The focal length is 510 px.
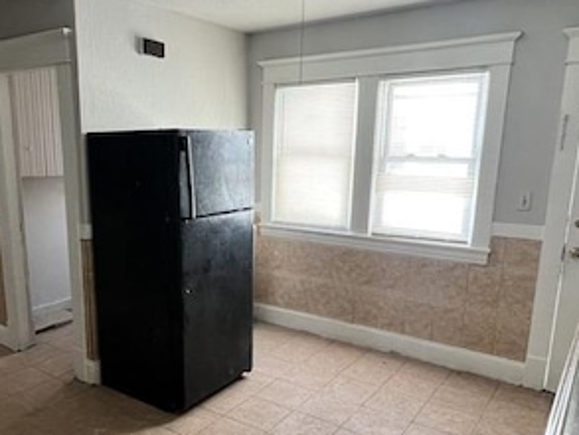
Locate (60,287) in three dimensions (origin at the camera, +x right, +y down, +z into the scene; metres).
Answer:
(-2.11, 0.65, 4.37)

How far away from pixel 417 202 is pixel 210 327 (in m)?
1.76

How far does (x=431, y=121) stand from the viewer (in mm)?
3691

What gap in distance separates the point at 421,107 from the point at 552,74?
779 mm

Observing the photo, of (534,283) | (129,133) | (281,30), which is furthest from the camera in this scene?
(281,30)

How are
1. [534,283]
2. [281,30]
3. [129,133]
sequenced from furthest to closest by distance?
[281,30] → [534,283] → [129,133]

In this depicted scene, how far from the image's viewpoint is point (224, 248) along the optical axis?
3.00 meters

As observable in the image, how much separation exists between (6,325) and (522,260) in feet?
12.0

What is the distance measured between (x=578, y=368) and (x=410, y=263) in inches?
82.8

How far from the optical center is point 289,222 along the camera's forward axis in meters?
4.32

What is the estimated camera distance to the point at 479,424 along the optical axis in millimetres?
2940

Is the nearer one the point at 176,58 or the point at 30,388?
the point at 30,388

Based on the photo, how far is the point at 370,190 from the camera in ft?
12.8

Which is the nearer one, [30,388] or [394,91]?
[30,388]

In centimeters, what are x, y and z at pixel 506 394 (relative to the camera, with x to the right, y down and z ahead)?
(134, 114, 331)

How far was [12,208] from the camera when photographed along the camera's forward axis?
3.44 m

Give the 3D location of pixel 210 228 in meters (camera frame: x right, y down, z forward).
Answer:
(-0.47, 0.08, 2.86)

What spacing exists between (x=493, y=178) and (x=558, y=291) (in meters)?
0.79

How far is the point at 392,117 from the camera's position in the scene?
382cm

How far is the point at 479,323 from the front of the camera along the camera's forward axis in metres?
3.54

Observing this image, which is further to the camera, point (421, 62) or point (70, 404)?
point (421, 62)

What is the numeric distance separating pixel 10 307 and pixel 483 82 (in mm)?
3627

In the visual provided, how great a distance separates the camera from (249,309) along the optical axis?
3.29 meters
